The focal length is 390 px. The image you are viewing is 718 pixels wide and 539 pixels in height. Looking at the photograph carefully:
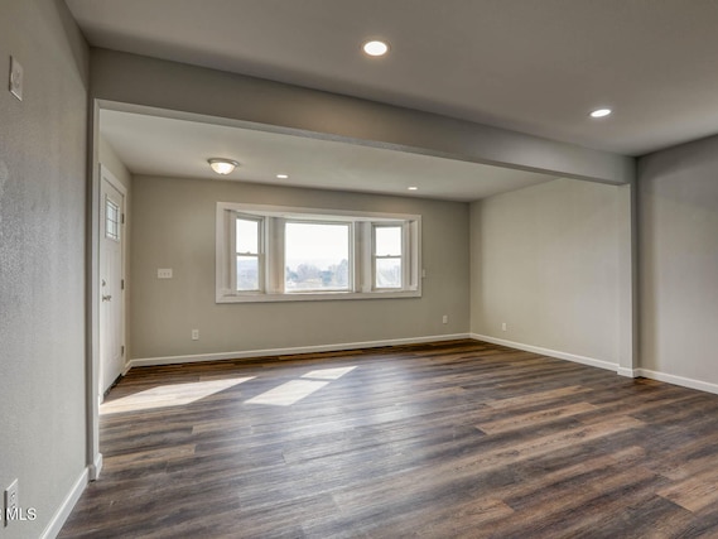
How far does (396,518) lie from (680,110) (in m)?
3.56

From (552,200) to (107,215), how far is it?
5332 millimetres

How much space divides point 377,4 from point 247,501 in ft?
8.37

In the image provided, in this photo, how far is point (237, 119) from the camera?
2507mm

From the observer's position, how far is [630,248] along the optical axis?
4191 millimetres

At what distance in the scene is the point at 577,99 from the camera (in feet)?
9.22

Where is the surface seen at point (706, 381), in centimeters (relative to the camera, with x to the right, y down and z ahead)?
(337, 109, 368)

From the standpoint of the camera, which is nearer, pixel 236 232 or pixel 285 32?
pixel 285 32

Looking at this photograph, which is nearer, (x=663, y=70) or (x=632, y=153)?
(x=663, y=70)

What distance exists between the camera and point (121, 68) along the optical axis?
2.28 meters

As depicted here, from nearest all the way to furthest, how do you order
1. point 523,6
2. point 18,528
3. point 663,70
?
point 18,528
point 523,6
point 663,70

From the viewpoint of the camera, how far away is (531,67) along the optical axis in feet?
7.86

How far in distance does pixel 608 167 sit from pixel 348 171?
283cm

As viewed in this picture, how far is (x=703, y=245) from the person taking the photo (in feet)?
12.0

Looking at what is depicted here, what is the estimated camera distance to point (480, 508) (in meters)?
1.95

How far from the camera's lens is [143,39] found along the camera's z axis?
7.07ft

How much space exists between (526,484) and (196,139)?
3693 millimetres

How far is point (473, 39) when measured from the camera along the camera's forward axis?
2.11 meters

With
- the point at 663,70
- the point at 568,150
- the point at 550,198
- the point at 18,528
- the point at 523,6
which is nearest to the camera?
the point at 18,528

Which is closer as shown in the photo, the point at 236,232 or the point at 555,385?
the point at 555,385

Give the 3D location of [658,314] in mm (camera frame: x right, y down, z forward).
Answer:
(3193, 485, 4066)

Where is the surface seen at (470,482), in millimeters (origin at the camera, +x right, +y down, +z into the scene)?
(626, 1197, 2177)

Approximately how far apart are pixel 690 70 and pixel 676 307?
2514 mm
